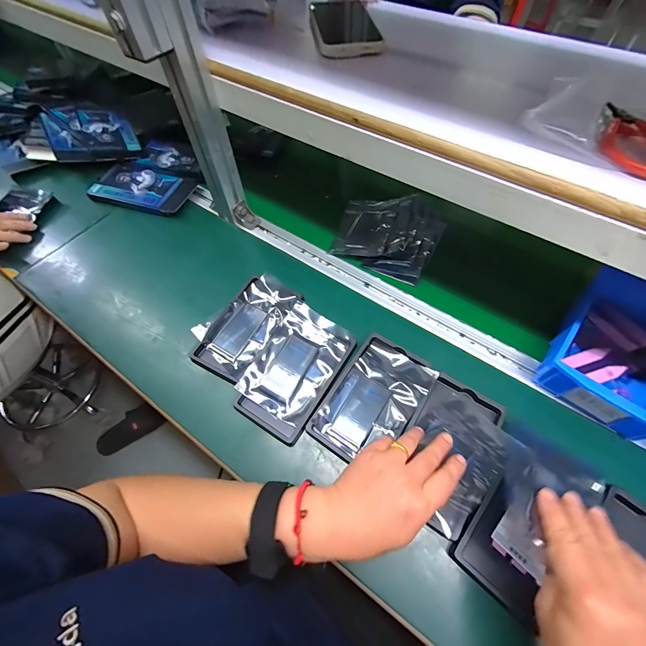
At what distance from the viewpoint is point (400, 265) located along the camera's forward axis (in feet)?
1.645

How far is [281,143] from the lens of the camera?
644 millimetres

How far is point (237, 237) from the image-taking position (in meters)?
0.563

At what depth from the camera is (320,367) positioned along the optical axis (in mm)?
421

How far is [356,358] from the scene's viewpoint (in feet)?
1.380

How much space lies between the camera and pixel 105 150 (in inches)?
24.03

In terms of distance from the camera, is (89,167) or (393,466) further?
(89,167)

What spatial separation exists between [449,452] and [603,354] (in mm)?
258

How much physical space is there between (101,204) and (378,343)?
1.869ft

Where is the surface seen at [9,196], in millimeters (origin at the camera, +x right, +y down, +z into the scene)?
(-581, -235, 591)

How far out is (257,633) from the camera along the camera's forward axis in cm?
22.5

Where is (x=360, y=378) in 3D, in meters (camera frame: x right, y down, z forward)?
(0.048, 0.071, 0.413)

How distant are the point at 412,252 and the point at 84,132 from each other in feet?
2.173

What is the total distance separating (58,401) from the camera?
1203 mm

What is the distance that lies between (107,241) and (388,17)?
0.539m

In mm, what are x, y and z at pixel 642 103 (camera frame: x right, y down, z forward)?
(355, -244, 354)

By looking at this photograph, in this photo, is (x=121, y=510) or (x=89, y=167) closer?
(x=121, y=510)

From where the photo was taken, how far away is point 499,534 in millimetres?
331

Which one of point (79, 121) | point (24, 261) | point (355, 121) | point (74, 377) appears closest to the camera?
point (355, 121)

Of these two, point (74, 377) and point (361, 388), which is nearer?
point (361, 388)

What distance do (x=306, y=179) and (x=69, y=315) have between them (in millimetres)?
503

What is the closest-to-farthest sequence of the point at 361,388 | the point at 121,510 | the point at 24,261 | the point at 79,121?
the point at 121,510 → the point at 361,388 → the point at 24,261 → the point at 79,121

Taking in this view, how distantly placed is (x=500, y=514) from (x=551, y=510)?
68 millimetres
